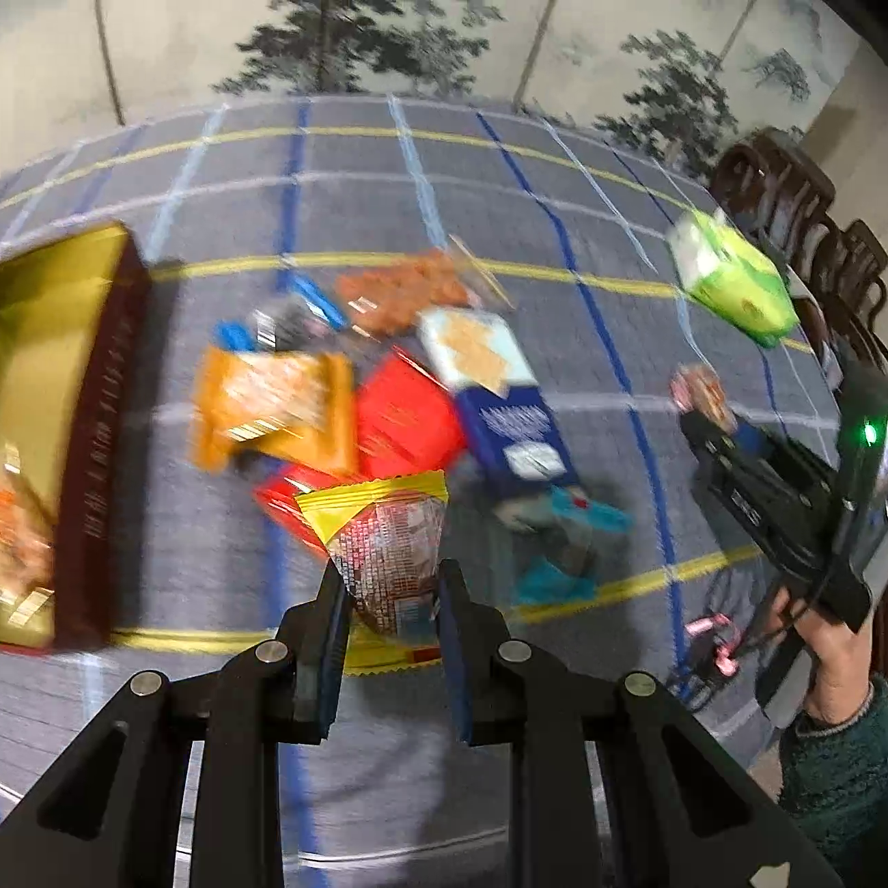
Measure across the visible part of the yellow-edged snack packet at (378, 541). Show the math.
True size ≈ 4.3 cm
Opposite edges: (369, 482), (393, 634)
Size in the image = √((393 − 369)² + (634 − 482)²) = 154 px
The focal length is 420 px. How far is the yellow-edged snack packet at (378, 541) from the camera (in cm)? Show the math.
Distance from the camera = focal length × true size ÷ size in the image = 420 × 4.3 ÷ 154 = 11.7 cm
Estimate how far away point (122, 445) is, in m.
0.18
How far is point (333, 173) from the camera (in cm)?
28.6
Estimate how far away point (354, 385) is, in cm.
20.8
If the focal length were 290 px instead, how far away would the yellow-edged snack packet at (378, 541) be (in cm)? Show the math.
Distance from the camera = focal length × true size ÷ size in the image = 290 × 4.3 ÷ 154 = 8.1 cm
